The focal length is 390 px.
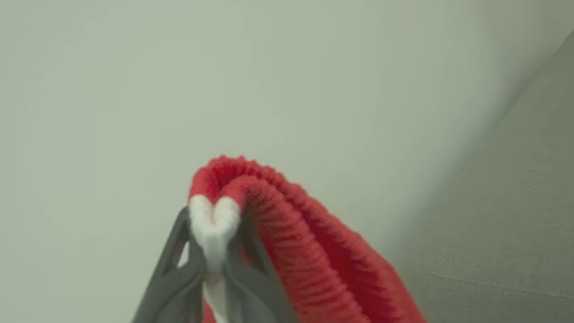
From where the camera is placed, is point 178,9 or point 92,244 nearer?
point 92,244

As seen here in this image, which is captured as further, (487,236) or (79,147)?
(487,236)

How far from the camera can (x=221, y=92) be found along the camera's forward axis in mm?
540

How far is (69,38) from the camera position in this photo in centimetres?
40.6

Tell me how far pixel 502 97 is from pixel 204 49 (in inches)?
32.14

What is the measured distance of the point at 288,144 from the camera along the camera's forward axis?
0.62 m

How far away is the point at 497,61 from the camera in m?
1.02

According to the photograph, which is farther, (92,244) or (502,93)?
(502,93)

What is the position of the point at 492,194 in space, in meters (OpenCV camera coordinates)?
(0.305, 0.050, 0.641)

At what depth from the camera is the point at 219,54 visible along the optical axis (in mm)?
537

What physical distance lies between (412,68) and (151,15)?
0.54m

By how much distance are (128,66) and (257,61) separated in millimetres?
200

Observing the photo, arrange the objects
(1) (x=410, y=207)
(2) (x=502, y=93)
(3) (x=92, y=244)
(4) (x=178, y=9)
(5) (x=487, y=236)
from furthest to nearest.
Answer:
1. (2) (x=502, y=93)
2. (1) (x=410, y=207)
3. (5) (x=487, y=236)
4. (4) (x=178, y=9)
5. (3) (x=92, y=244)

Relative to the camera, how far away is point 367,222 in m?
0.73

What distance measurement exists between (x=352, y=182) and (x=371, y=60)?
0.743ft

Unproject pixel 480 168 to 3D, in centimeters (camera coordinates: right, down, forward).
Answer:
(32.7, 1.3, 72.6)

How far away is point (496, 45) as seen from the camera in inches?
39.92

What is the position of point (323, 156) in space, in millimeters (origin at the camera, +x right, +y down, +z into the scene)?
(57, -7, 667)

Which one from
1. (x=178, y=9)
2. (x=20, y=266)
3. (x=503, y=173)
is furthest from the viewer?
(x=503, y=173)

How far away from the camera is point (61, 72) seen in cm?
40.1

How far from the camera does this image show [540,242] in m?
0.52

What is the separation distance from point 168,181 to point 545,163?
0.56 m

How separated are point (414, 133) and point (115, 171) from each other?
0.60 m
